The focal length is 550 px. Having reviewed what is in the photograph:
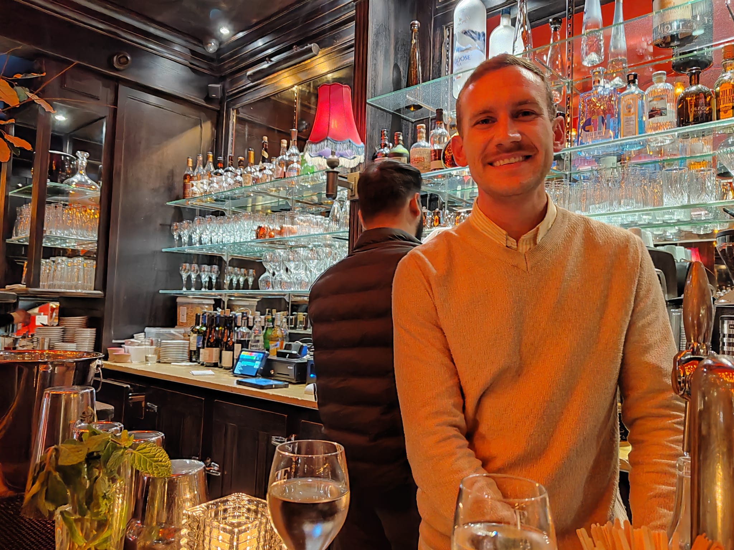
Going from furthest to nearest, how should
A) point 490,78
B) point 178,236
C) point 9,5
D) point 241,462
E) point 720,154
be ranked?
1. point 178,236
2. point 9,5
3. point 241,462
4. point 720,154
5. point 490,78

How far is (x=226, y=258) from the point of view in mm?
4559

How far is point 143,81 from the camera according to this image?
4.29m

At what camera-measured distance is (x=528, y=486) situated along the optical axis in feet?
1.63

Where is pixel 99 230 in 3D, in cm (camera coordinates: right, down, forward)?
(-201, -34, 413)

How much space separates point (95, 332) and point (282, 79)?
2.41 m

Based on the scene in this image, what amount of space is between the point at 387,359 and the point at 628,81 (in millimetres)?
1722

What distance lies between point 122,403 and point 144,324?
93cm

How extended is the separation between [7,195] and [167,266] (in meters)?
1.25

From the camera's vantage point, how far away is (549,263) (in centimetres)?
124

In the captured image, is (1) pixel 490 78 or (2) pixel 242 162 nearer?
(1) pixel 490 78

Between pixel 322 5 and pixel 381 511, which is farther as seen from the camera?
pixel 322 5

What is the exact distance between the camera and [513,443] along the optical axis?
1152mm

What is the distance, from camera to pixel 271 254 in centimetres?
391

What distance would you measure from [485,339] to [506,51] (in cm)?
207

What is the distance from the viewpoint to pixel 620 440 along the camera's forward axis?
6.60ft

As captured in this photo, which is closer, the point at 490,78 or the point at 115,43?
the point at 490,78

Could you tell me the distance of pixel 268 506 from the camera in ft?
2.01

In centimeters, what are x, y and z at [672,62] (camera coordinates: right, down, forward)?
(131, -91, 236)

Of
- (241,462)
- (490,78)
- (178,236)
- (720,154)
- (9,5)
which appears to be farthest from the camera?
(178,236)

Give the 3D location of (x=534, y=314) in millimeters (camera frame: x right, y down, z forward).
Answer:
(369, 88, 1207)

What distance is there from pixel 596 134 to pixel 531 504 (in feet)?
7.58

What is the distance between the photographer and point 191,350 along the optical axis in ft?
13.4
